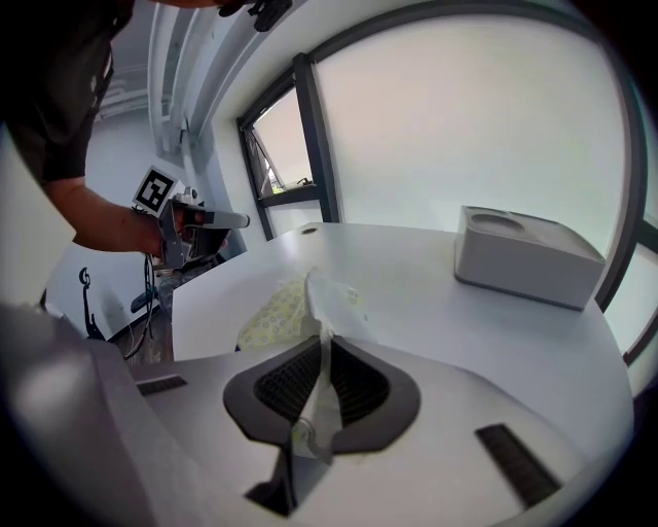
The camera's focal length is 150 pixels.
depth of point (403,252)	0.320 m
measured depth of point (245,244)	1.450 m
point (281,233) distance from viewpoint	1.542 m
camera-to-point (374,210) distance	0.849 m
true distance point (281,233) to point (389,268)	1.433 m
